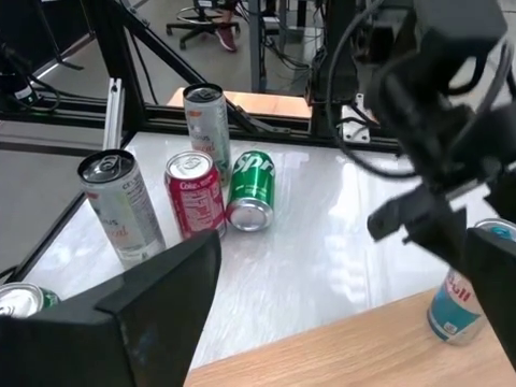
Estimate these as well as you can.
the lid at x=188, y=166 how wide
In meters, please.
0.054
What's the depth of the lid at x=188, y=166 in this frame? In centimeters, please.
42.3
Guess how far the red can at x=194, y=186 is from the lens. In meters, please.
0.411
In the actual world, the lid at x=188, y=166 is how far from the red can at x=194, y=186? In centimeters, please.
3.0
